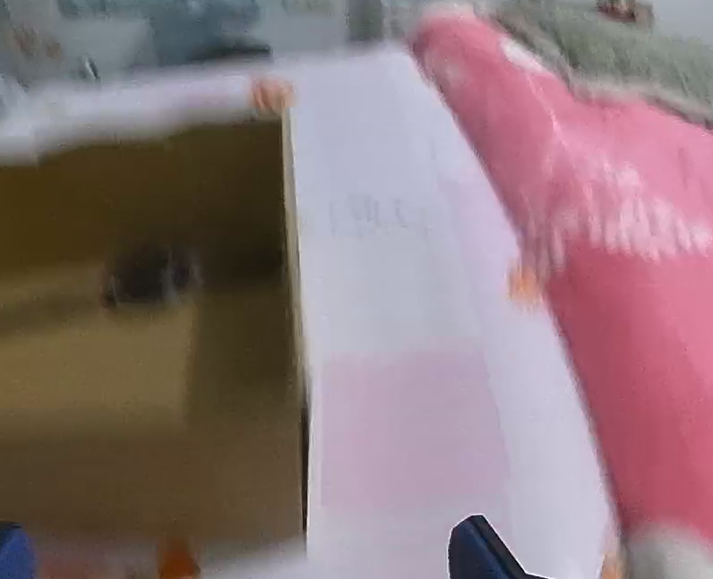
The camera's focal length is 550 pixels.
The photo places the box at pixel (48, 437) at a depth of 6.2in.
Seen from the camera, the point at (579, 488) lies at a depth of 8.9in.
The distance from the box at pixel (48, 437) to the point at (436, 390) is 7.2in.
Relative to the camera, the point at (231, 318) sits at a depth of 12.4in.
The point at (130, 183) and the point at (231, 318) sit about 4.4in from each other.
The scene depth at the point at (526, 387) is 10.6in.
The scene depth at the point at (130, 183) is 12.9in.
The estimated depth of the point at (436, 390) from the camera is 10.7in.
